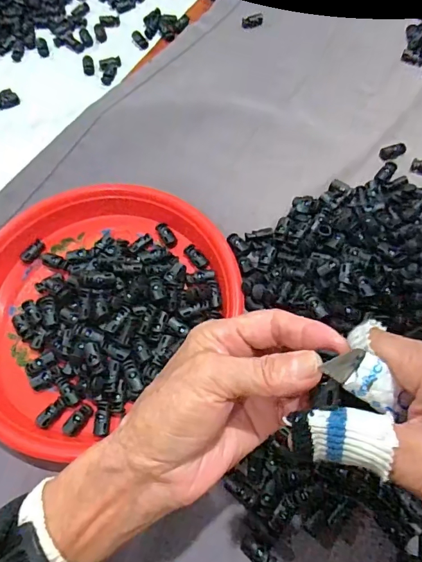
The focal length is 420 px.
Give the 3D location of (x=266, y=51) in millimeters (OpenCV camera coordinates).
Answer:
(72, -302, 559)

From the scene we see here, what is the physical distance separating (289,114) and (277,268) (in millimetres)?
233

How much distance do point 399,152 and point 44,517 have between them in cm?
45.8

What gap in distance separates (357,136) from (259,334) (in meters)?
0.357

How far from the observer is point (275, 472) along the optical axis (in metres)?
0.327

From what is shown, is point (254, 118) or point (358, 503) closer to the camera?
point (358, 503)

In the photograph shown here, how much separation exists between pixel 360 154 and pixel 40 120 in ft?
1.238

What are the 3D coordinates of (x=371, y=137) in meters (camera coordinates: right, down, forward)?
(0.182, -0.163, 0.483)

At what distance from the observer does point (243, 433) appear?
226 mm

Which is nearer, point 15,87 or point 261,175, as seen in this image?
point 261,175

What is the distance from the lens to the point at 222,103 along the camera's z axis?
1.723 ft

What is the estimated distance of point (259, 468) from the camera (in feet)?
1.095

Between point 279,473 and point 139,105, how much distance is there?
427 mm

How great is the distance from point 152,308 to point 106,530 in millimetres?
194

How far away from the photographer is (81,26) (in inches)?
22.93

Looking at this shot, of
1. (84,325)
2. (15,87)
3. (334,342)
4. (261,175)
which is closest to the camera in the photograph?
(334,342)

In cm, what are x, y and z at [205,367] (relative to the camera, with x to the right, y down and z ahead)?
(-0.3, 3.9, 19.2)

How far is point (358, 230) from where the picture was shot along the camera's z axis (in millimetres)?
391

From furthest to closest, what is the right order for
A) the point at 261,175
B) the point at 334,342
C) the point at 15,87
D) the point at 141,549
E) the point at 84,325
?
the point at 15,87 → the point at 261,175 → the point at 84,325 → the point at 141,549 → the point at 334,342

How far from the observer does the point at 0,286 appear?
42.1 centimetres

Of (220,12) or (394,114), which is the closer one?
(394,114)

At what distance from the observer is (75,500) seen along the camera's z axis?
8.23 inches

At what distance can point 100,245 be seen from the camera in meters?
0.421
